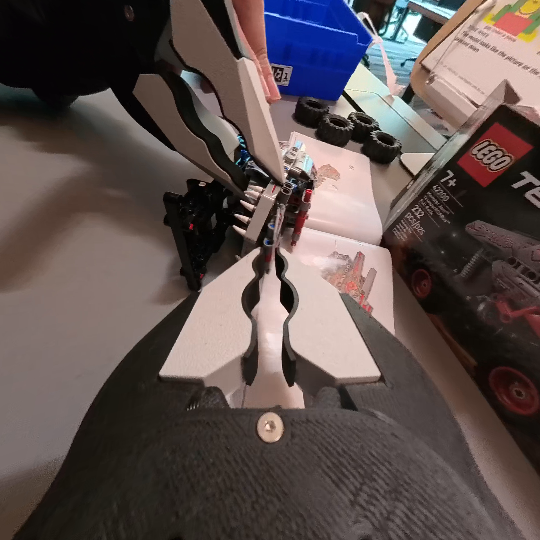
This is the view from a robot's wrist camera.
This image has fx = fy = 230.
Operator: Find out if the blue bin at [315, 49] is farther than 600 mm from the camera
Robot: no
Operator: Find out if the model at [257, 210] is farther than 300 mm from the camera
Robot: no
Operator: Find out if the open instruction booklet at [344, 210] is farther than 400 mm from the camera
Robot: no
Operator: Find out if the spot at [497, 45] is farther than 470 mm from the camera
Robot: no
Operator: Find out if the spot at [233, 138] is farther than 400 mm from the camera
Robot: no
Operator: Find out if the spot at [195, 380] is farther than 26 mm from the camera
Robot: yes
Operator: As seen in the photo, which lies farther from the camera: the spot at [457, 200] or the spot at [396, 50]?
Robot: the spot at [396, 50]
Operator: What's the camera depth reading for the spot at [481, 19]? No need to be exact.
Robot: 264 mm
